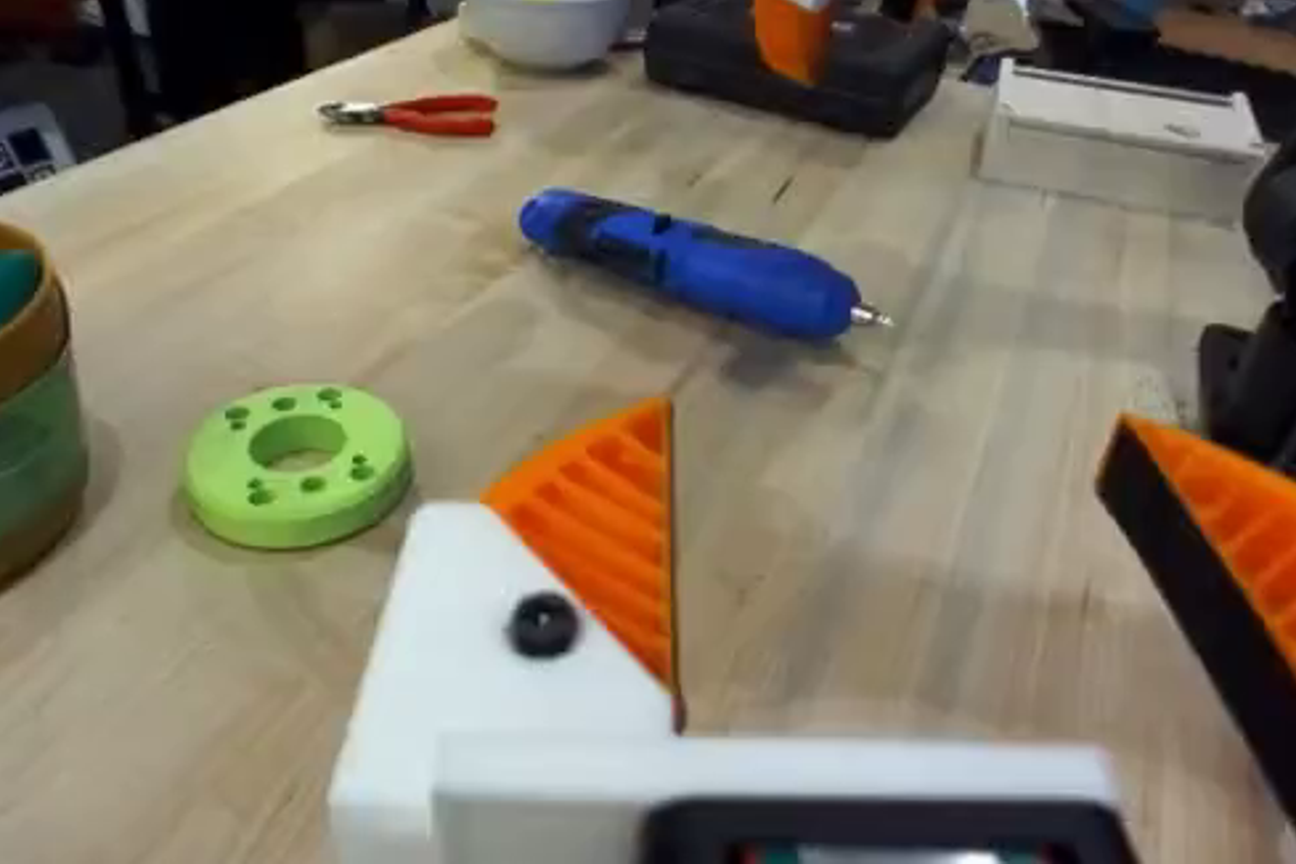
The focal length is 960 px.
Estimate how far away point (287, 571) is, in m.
0.369
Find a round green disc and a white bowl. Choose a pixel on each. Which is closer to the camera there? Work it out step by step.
Round green disc: at (295, 478), depth ≈ 38.2 cm
White bowl: at (544, 33), depth ≈ 80.6 cm
Compare the depths: 38.2 < 80.6
Answer: round green disc
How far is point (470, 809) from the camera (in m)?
0.101
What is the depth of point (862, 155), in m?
0.755
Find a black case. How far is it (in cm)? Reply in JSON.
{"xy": [873, 91], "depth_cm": 75.8}
